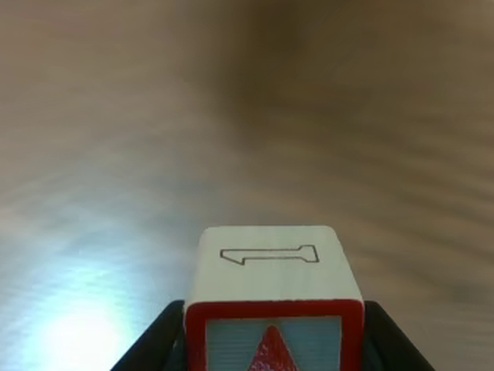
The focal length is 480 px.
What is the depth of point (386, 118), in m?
0.201
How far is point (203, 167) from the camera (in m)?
0.193
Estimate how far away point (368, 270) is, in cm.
20.6
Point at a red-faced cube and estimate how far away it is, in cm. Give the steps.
Location: (274, 305)
Edge pixels: (185, 324), (362, 324)
Apparent size = 362 - 185 = 177 px
Real size ~ 2.9 cm
Depth = focal length * real size / apparent size = 480 * 2.9 / 177 = 7.9 cm
